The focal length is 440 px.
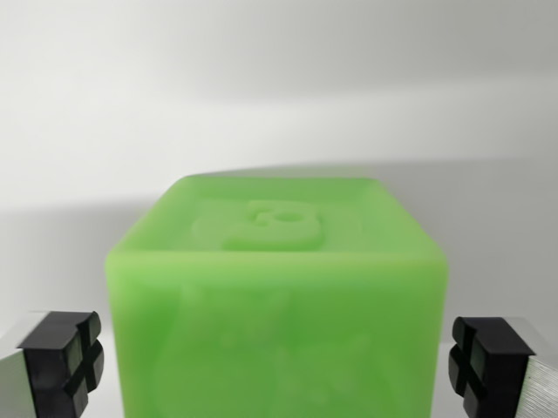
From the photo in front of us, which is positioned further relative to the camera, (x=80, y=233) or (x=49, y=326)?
(x=80, y=233)

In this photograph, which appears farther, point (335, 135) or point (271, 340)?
point (335, 135)

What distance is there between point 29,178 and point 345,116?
84 mm

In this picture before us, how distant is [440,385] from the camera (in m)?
0.135

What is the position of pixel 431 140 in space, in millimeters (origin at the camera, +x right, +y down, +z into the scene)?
(37, -18, 114)

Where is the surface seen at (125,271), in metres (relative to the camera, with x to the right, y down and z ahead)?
(-0.025, 0.010, 0.070)

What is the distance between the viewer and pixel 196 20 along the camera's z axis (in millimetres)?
105

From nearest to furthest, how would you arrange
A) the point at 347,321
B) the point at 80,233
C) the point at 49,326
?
the point at 347,321 → the point at 49,326 → the point at 80,233

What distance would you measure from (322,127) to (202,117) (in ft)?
0.100

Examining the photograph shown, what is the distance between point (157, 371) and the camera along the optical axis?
7.5 centimetres

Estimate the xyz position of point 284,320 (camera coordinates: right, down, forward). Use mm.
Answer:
(0, 18, 73)

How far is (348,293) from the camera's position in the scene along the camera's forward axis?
71mm

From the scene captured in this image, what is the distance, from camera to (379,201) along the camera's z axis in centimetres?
10.3

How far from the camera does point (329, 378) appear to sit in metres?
0.076

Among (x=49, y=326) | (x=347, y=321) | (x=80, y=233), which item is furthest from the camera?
(x=80, y=233)

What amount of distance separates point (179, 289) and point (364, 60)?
2.83 inches

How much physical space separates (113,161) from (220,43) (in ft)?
0.133

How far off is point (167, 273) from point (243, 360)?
20 mm

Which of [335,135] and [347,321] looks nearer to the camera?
[347,321]

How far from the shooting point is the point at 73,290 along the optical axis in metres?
0.125

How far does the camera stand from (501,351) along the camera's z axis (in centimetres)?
9.0

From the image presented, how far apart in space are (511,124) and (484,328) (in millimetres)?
52

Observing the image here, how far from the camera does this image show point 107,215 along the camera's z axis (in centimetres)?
11.9
